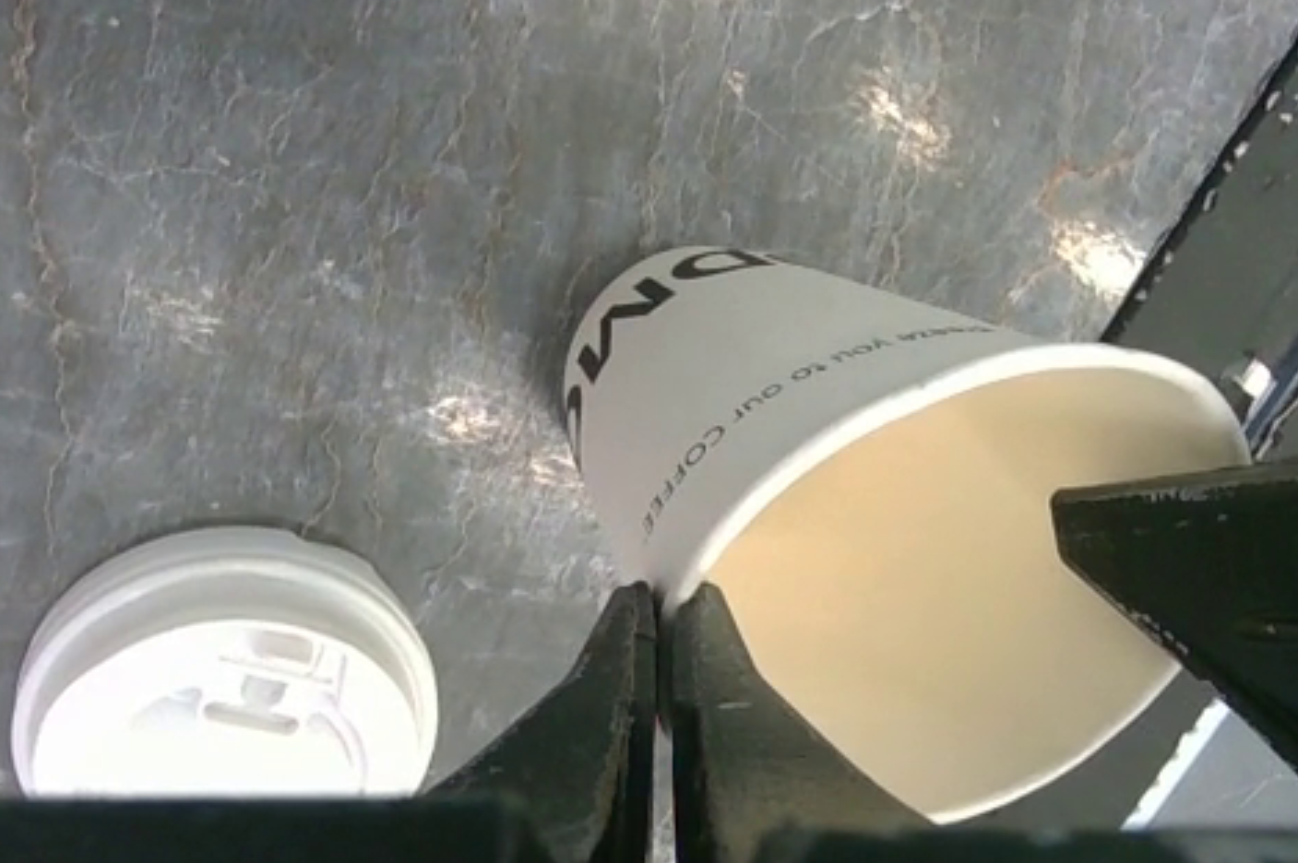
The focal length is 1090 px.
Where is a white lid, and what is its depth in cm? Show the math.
Location: (222, 659)
Opposite edges: (26, 662), (430, 662)
Apparent span = 430 - 26 = 404 px
Physical span: about 8.1 cm
Distance = focal length * physical span / apparent span = 1090 * 8.1 / 404 = 21.9 cm
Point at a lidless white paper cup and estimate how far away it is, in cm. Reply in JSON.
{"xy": [862, 490], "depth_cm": 21.5}
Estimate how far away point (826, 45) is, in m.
0.238
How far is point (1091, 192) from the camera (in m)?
0.272
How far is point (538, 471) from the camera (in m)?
0.253
